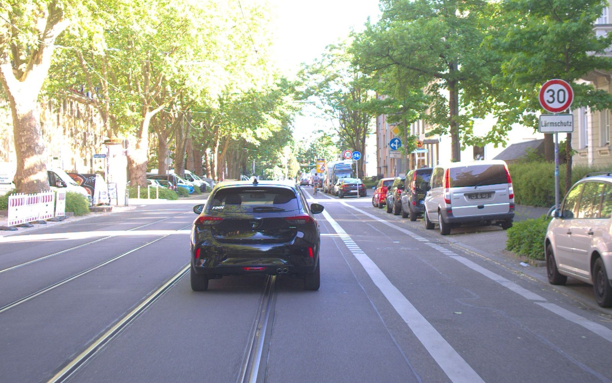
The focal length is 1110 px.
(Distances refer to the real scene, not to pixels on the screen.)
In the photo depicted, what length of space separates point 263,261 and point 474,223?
15514 millimetres

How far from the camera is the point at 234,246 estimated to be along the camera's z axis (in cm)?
1376

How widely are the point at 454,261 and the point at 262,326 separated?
31.9ft

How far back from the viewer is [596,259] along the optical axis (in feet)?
47.6

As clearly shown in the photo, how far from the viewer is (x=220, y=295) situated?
1428 centimetres

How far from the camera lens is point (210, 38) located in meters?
73.6

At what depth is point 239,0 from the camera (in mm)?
73650

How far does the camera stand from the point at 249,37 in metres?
76.6

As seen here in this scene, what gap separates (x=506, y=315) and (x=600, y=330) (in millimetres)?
1349

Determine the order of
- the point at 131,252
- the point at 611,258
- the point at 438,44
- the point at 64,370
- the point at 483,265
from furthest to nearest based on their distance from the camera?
the point at 438,44 → the point at 131,252 → the point at 483,265 → the point at 611,258 → the point at 64,370

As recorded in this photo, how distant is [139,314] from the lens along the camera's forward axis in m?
12.4

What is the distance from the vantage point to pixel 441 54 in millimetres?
33381

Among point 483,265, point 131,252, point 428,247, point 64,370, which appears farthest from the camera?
point 428,247

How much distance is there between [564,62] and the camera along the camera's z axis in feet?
69.5

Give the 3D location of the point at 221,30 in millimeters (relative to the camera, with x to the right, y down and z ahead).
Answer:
(-5664, -10743, 74459)

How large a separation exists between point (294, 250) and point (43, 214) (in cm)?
2743

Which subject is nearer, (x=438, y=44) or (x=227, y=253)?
(x=227, y=253)

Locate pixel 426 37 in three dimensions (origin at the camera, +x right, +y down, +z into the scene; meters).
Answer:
(3.57, -4.53, 32.79)

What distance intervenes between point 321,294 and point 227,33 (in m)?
60.1

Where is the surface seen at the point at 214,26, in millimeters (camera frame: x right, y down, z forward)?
(-6072, -10861, 73452)

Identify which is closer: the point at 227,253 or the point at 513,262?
the point at 227,253

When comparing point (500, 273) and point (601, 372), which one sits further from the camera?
point (500, 273)

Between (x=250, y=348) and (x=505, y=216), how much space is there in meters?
19.2
